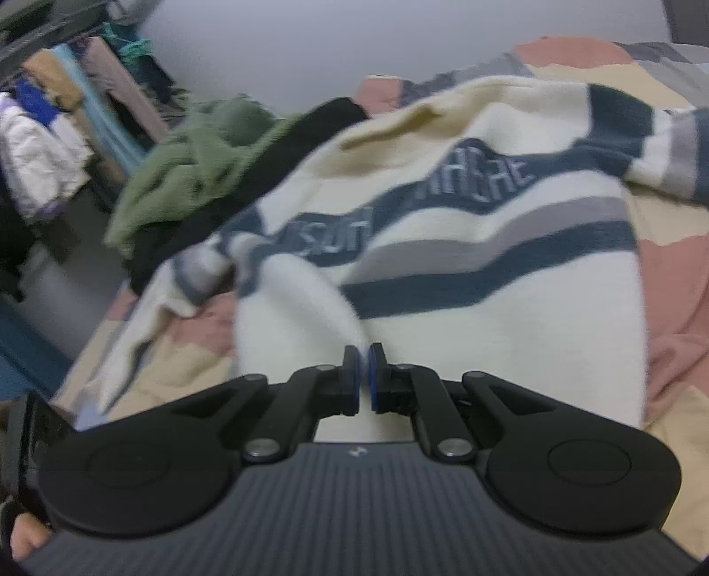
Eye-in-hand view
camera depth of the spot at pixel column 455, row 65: 140.7 centimeters.
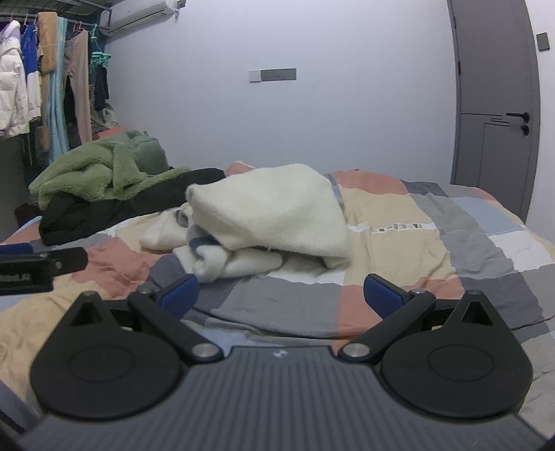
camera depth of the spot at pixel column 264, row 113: 182.7 centimeters.
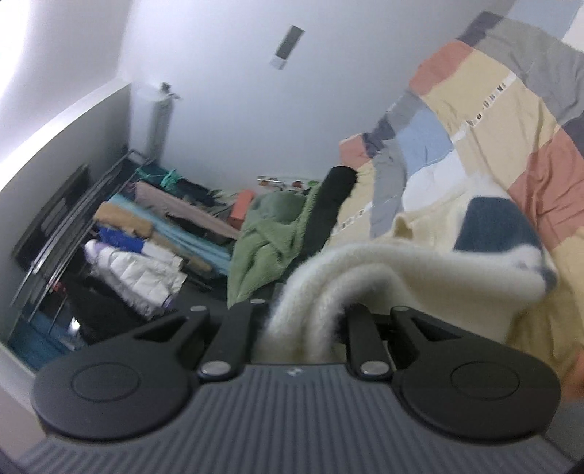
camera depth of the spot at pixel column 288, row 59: 164.4 centimeters.
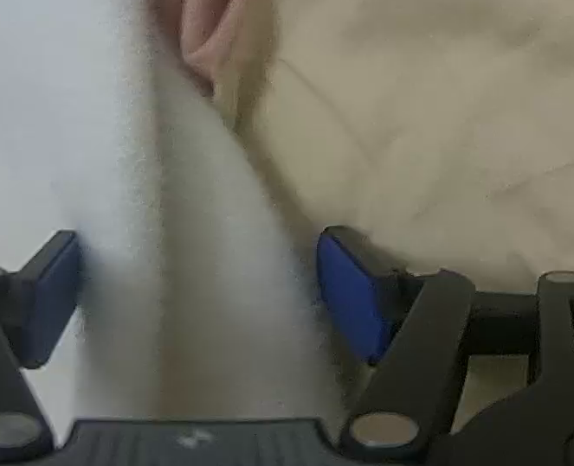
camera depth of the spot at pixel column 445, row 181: 13.9 centimeters.
